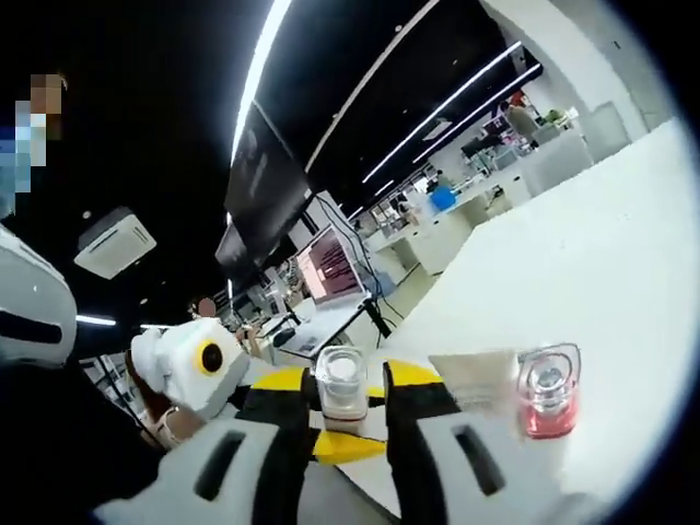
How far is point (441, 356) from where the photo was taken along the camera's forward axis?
125 mm

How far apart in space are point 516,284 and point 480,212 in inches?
116.26

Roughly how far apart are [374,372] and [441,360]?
0.425m

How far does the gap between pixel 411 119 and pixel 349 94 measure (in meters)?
1.935

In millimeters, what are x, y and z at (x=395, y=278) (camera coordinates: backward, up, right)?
(-3809, -276, 801)

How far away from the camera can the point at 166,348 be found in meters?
0.117

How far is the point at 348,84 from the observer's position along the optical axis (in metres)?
2.210

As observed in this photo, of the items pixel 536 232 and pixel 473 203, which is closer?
pixel 536 232

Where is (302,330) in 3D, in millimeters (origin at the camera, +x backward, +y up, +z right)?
(-755, -236, -155)

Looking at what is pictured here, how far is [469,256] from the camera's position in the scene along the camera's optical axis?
30.60 inches

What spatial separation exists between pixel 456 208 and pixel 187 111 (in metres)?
3.074

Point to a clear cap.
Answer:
[547, 395]

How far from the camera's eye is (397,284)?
149.62 inches

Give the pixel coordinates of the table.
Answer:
(613, 273)

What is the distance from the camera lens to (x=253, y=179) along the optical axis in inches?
25.32

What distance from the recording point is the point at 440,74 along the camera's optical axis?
8.539 ft

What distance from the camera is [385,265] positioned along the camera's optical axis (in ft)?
12.434

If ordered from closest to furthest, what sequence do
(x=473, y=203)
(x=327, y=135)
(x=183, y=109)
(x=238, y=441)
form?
(x=238, y=441)
(x=183, y=109)
(x=473, y=203)
(x=327, y=135)

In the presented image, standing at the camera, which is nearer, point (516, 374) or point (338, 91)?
point (516, 374)
